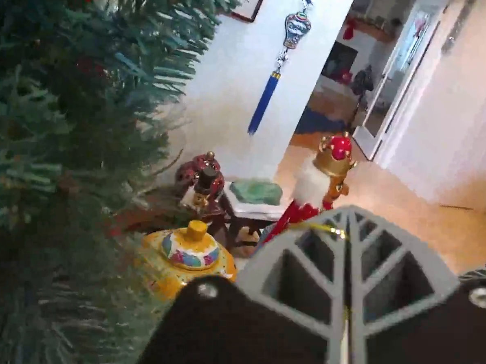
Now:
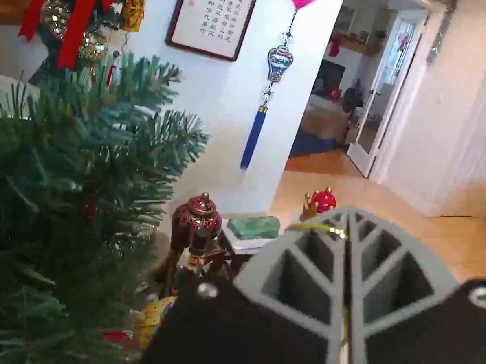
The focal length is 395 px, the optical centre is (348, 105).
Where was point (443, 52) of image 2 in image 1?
[459, 42]
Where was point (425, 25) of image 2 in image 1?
[443, 13]
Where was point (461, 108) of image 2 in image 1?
[472, 99]
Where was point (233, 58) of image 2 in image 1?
[250, 19]
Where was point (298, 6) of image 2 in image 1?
out of view
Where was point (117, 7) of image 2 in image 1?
out of view
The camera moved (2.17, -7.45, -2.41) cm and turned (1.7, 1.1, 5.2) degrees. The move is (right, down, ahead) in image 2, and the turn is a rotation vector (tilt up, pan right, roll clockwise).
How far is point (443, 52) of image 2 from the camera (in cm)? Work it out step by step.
In image 1: (459, 42)
Lens distortion: small
Without the rotation = (459, 42) rotated by (-1.7, -1.1, -5.2) degrees = (445, 45)
Parallax in y = 45 - 52 = -7 px, too small to triangulate
Depth ~ 411.1 cm
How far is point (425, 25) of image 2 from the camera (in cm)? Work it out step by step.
In image 1: (443, 13)
Lens distortion: small
Without the rotation = (443, 13) rotated by (-1.7, -1.1, -5.2) degrees = (426, 18)
Parallax in y = 18 - 25 = -7 px, too small to triangulate
Depth ~ 422.6 cm
